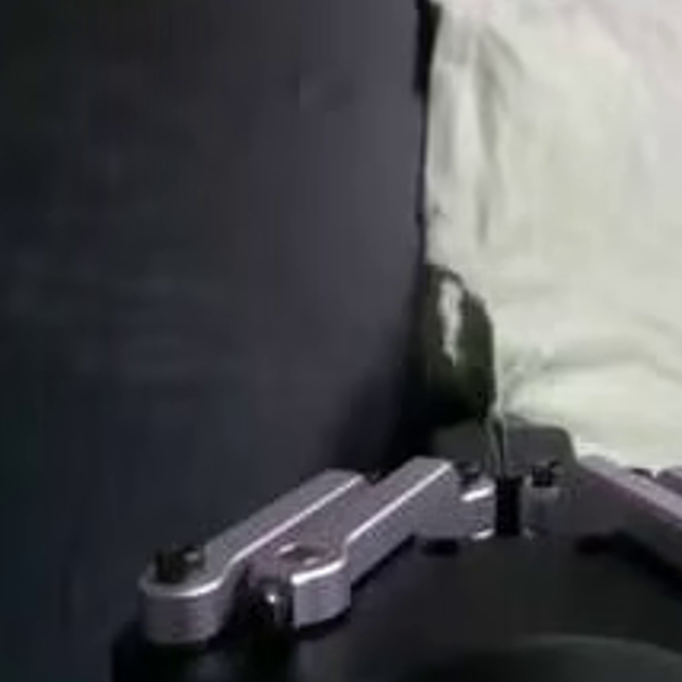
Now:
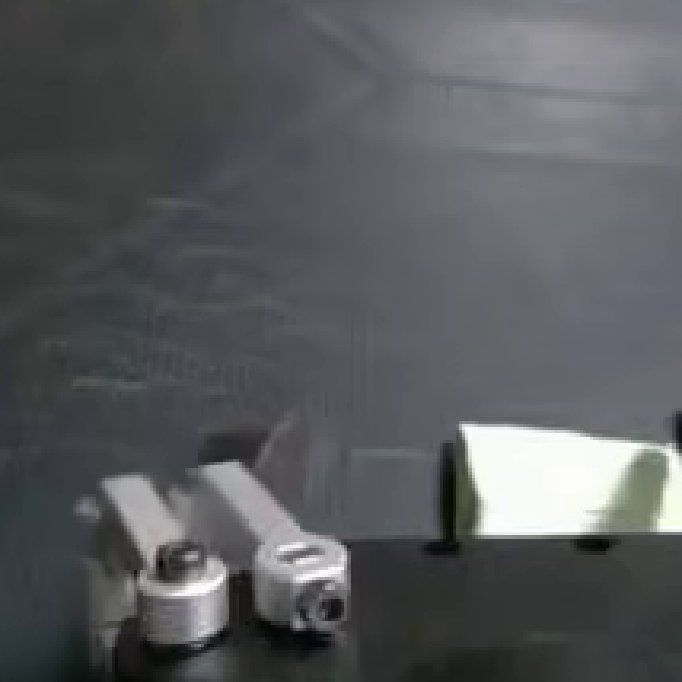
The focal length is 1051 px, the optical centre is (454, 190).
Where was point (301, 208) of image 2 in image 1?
out of view
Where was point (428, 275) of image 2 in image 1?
out of view
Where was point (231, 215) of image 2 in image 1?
out of view
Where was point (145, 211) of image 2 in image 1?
out of view
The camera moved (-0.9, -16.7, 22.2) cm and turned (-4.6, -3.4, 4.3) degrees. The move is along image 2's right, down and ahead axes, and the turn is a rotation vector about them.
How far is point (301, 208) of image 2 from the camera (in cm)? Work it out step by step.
Same point in image 1: out of view, so can't triangulate
Depth by eye: about 27.7 cm
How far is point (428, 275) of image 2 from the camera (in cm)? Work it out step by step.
Same point in image 1: out of view, so can't triangulate
Depth by eye: about 26.6 cm
